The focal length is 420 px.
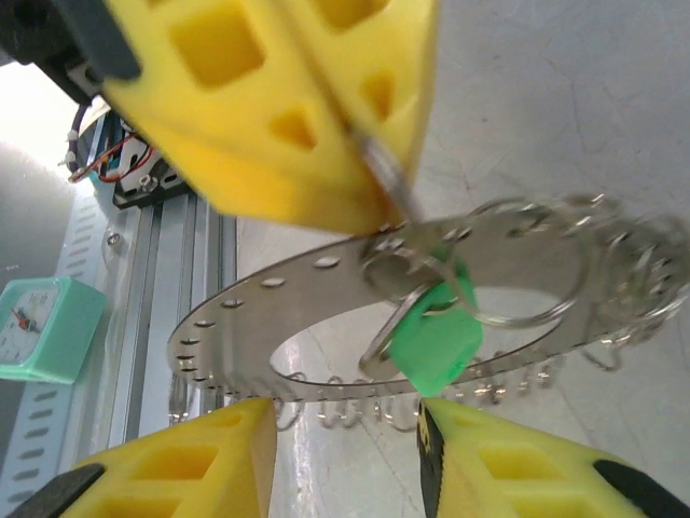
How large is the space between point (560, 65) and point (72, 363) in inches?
14.17

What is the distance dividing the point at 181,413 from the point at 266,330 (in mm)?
168

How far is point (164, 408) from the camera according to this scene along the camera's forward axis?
0.236 meters

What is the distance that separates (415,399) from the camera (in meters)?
0.199

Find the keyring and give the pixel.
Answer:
(314, 292)

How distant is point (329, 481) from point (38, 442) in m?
0.182

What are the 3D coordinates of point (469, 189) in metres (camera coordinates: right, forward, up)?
(0.076, 0.248, 0.042)

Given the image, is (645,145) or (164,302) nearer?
(645,145)

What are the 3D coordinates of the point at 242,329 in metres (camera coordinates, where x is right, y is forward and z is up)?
(-0.022, 0.093, -0.015)

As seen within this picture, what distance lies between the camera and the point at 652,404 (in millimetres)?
172

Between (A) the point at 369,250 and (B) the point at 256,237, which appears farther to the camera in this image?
(B) the point at 256,237

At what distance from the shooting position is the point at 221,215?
0.297 metres

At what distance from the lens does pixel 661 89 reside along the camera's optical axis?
0.799 ft

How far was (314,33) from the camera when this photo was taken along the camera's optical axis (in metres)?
0.055

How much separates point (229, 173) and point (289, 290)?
0.032m

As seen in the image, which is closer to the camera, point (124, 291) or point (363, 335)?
point (363, 335)

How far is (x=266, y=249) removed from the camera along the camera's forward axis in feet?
0.883

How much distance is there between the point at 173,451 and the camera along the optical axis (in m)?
0.071

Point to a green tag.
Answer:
(433, 343)
